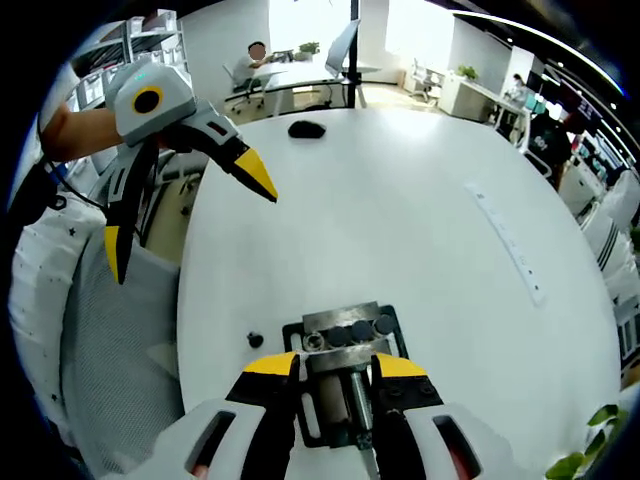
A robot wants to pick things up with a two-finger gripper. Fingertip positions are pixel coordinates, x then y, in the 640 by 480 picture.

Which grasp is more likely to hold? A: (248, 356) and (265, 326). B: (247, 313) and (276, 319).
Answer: A

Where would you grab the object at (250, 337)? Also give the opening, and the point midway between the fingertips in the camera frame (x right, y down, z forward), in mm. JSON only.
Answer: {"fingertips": [[249, 355], [262, 326]], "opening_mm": 39, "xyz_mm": [-90, 101, 230]}

